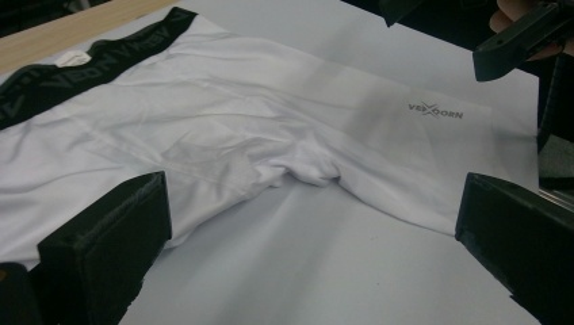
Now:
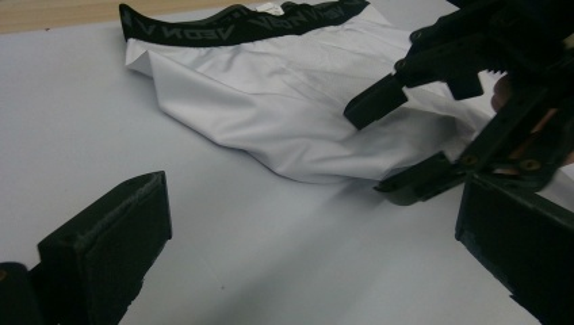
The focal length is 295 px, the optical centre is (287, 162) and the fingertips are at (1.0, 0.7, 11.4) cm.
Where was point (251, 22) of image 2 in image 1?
[44, 85]
